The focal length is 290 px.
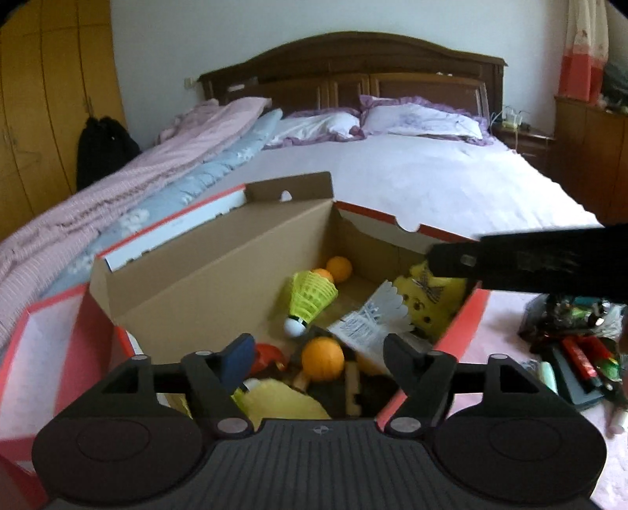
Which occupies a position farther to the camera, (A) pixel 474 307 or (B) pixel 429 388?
(A) pixel 474 307

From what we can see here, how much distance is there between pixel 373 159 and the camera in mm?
1009

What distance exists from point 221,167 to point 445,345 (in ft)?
3.722

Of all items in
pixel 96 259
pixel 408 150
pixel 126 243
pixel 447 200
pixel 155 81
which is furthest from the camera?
pixel 155 81

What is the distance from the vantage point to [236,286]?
1.127ft

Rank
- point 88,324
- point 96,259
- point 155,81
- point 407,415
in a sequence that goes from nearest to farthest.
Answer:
point 407,415
point 88,324
point 96,259
point 155,81

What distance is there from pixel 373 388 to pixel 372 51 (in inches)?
76.36

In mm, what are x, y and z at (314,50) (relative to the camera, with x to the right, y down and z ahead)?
(-52, -1421, 1509)

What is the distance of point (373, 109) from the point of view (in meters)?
1.527

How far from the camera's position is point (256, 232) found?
369mm

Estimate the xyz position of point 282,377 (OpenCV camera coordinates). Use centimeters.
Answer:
(-4.2, 11.4, 29.7)

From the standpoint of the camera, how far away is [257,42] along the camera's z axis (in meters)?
1.529

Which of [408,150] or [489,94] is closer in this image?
[408,150]

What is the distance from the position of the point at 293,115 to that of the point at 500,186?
4.365ft

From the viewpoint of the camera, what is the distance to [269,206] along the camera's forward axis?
1.589 feet

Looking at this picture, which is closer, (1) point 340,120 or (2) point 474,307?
(2) point 474,307

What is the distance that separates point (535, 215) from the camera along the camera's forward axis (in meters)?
0.598

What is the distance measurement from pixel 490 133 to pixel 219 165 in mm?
1526

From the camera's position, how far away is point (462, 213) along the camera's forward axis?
2.062 feet

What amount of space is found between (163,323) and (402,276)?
28.1 cm

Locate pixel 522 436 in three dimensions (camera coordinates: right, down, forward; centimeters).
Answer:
(4.6, 3.8, 4.8)

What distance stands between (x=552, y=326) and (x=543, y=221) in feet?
1.438

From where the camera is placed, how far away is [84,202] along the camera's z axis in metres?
0.549
